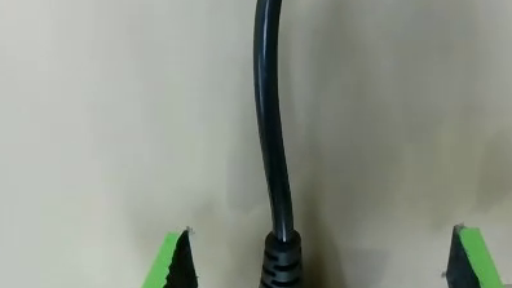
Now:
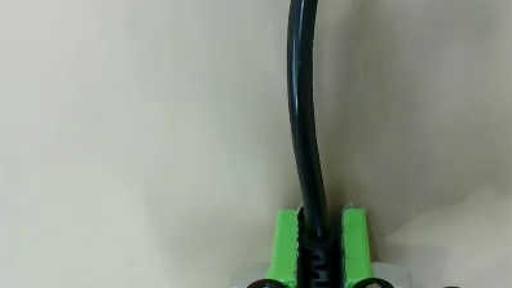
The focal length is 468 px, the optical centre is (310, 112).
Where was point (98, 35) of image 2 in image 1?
[64, 116]
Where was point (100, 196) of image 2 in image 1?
[73, 255]
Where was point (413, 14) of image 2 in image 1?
[336, 97]
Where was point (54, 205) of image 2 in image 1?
[34, 262]
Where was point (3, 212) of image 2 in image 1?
out of view
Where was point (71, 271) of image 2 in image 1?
out of view
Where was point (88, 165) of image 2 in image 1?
[62, 228]
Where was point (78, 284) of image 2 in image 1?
out of view
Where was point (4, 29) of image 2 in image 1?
out of view
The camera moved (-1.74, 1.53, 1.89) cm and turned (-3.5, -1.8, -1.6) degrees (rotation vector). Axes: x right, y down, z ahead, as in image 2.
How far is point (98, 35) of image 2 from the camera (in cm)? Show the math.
Same point in image 1: (64, 116)
Lens distortion: too large to triangulate
Depth ≈ 14.8 cm
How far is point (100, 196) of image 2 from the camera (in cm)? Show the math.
Same point in image 1: (73, 255)
Lens distortion: too large to triangulate
Depth ≈ 16.5 cm
